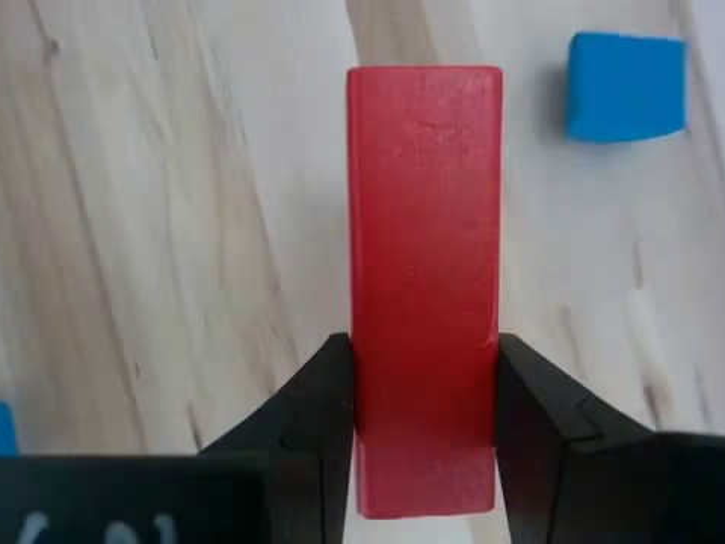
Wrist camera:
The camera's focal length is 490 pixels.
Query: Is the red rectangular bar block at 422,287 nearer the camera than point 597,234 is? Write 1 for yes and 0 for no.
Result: 1
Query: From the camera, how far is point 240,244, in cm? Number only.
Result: 16.1
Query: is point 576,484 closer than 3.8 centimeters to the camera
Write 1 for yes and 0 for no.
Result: 0
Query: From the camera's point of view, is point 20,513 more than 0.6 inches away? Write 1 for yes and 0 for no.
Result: 1
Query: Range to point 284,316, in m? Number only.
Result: 0.163
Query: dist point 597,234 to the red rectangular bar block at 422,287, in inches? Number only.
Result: 4.5
